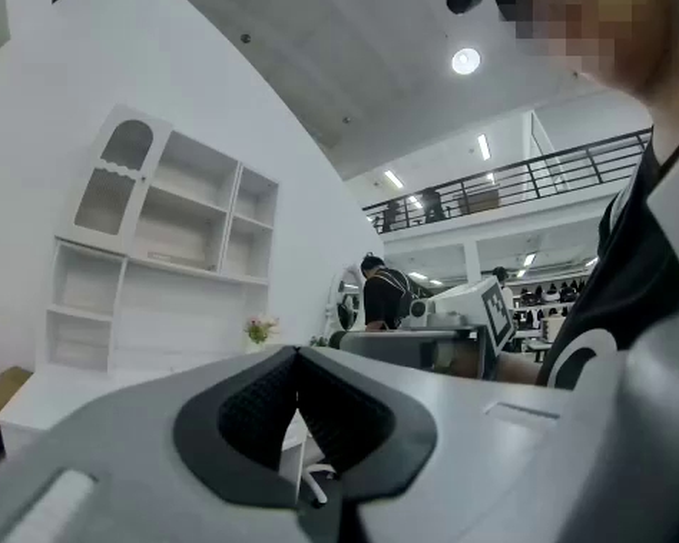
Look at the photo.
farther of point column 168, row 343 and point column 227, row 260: point column 227, row 260
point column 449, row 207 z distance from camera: 4.51 meters
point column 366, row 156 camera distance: 5.41 meters
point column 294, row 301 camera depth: 1.58 meters
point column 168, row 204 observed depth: 0.81 meters
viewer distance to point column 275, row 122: 1.58 meters
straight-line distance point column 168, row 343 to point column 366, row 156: 5.94 meters
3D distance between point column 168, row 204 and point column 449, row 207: 5.04 meters
